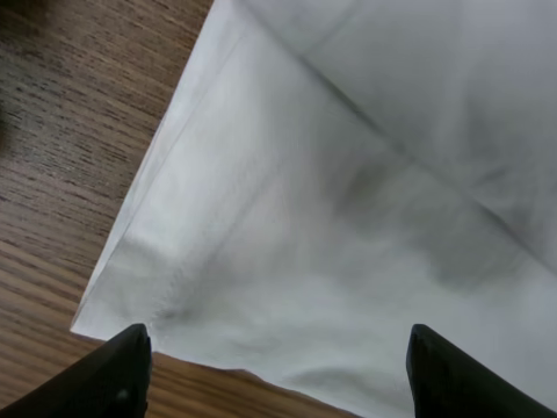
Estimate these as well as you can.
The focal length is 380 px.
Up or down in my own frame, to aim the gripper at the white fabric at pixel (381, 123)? To aim directly at the white fabric at pixel (381, 123), the end effector must shift, in its own frame, up.
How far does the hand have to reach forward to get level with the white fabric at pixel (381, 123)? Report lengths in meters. Roughly 0.026 meters ahead of the tips.
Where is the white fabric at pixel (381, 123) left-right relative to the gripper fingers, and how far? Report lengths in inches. 1.0 inches right to line up with the white fabric at pixel (381, 123).
